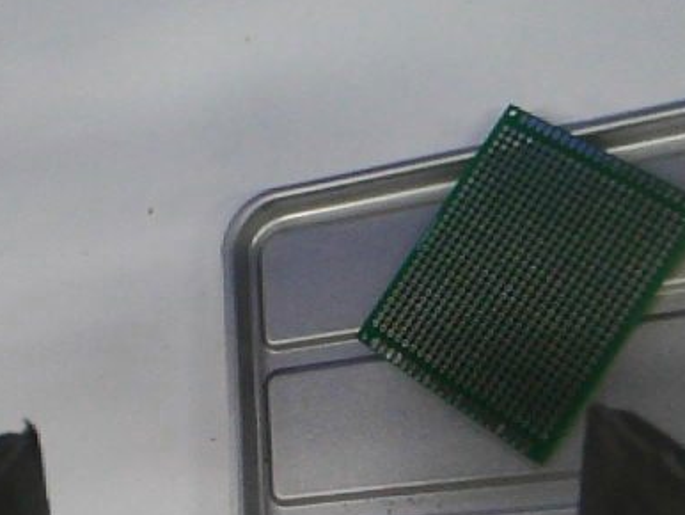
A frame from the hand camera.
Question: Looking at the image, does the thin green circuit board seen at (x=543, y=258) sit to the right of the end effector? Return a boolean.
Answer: True

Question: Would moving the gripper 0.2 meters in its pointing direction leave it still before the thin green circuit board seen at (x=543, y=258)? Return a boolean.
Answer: False

